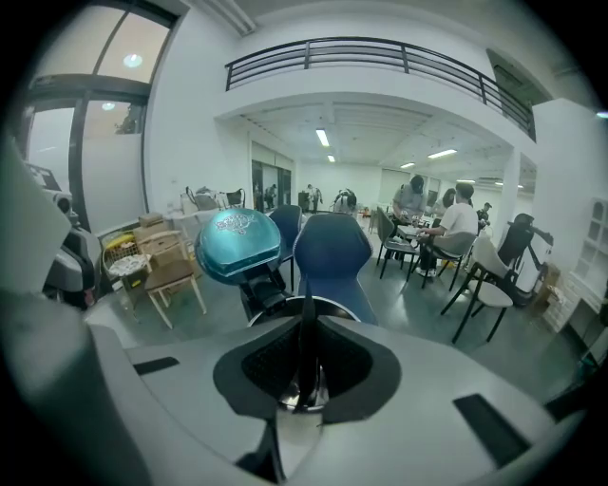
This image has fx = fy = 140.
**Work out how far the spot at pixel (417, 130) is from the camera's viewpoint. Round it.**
242 cm

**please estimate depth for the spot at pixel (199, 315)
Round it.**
120 cm

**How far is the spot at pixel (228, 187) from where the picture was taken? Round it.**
301 cm

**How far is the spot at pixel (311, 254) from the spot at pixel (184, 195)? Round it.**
199 cm

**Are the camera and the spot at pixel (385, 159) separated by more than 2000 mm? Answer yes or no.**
yes

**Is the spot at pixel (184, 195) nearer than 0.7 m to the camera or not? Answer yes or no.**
no

